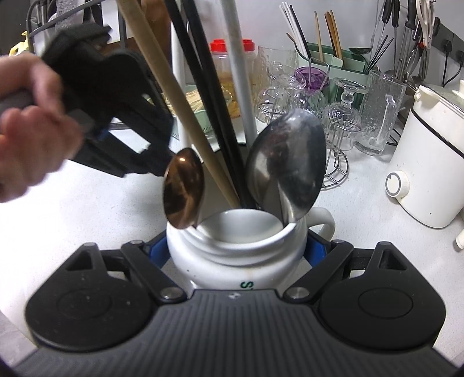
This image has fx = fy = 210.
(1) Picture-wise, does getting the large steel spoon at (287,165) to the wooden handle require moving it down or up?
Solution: up
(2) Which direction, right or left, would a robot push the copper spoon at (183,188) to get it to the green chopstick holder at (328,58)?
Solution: right
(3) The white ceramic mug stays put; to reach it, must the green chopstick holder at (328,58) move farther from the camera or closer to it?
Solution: closer
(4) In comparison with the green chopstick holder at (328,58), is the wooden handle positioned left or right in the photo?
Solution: left
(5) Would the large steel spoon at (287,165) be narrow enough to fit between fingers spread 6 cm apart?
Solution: yep
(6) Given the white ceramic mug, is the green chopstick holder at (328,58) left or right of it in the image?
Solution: right
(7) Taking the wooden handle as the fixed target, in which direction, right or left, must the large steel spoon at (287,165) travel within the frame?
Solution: left
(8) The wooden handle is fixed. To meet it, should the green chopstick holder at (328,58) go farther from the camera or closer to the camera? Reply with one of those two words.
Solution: closer
